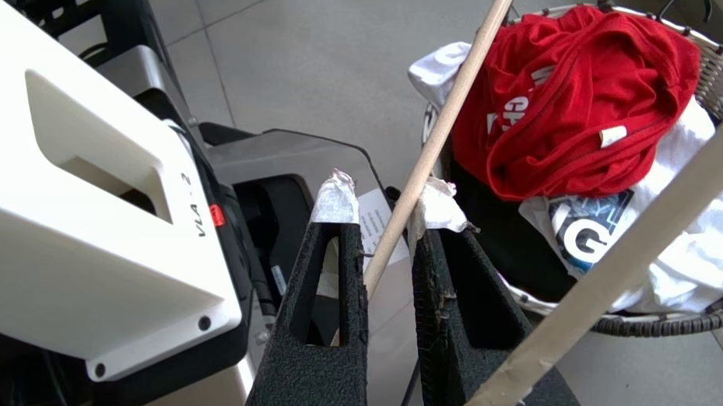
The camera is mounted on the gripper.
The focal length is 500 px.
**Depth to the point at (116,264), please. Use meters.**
0.302 meters

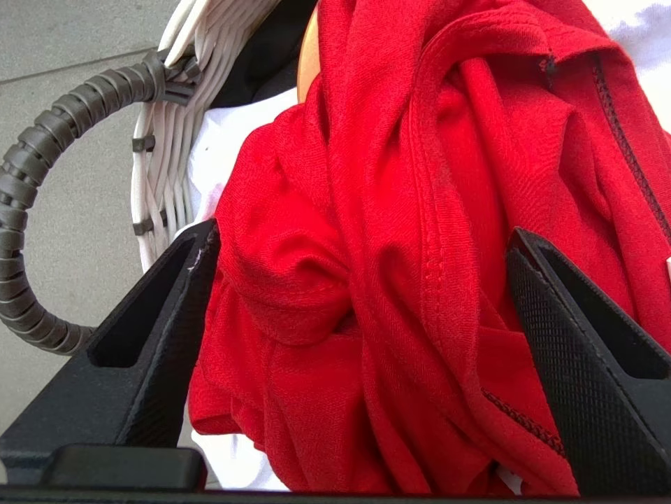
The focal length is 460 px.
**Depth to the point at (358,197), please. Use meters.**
0.127 meters

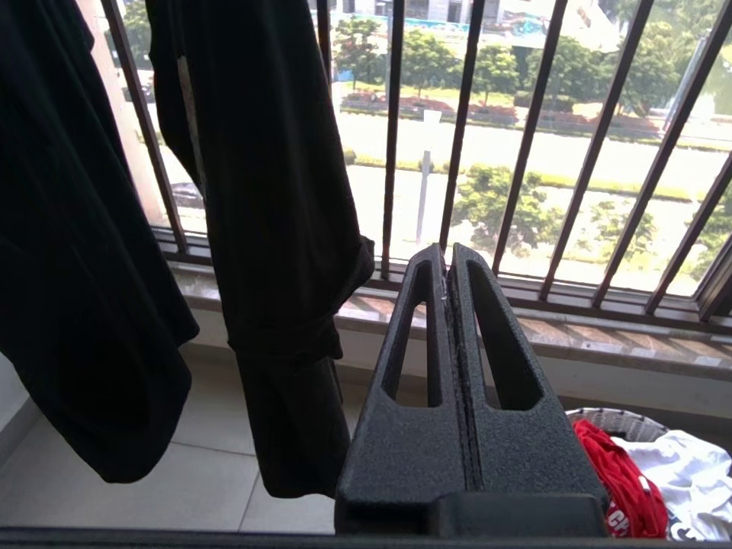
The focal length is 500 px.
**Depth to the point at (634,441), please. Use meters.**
0.976 meters

